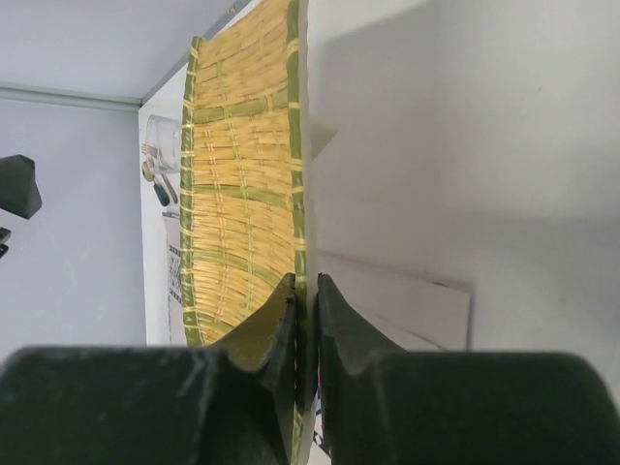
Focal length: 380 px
deeper object, point column 24, row 93 vs point column 422, row 133: Point column 24, row 93
point column 436, row 136 / point column 24, row 93 distance: 93.7cm
point column 436, row 136 range from camera: 18.4cm
camera depth of point column 363, row 74: 22.5cm
